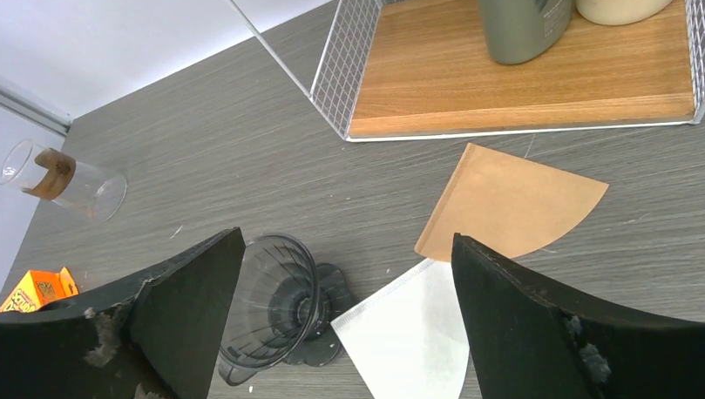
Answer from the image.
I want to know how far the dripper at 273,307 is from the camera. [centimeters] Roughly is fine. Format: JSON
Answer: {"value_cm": 34}
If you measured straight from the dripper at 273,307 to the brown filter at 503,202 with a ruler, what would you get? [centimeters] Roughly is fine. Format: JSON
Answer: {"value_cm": 22}
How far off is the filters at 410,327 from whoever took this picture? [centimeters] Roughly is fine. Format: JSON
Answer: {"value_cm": 31}
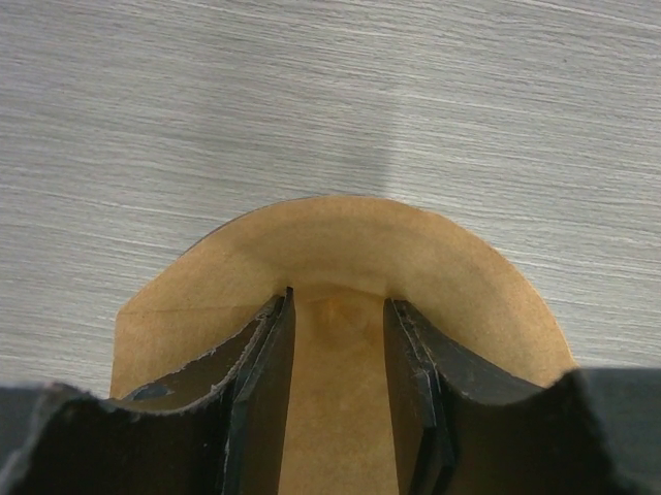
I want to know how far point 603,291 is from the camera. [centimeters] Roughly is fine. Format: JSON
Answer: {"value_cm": 32}
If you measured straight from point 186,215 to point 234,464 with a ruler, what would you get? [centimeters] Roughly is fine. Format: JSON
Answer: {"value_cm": 26}
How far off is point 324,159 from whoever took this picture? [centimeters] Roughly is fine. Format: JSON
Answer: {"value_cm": 30}
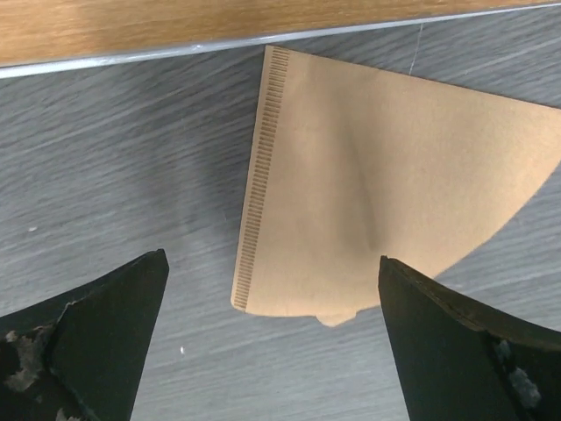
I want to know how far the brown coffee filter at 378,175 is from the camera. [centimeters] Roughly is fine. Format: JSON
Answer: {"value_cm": 15}
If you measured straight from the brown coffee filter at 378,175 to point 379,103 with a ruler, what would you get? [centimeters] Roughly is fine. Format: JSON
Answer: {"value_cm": 3}
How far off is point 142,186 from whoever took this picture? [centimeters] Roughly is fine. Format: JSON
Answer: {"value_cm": 16}
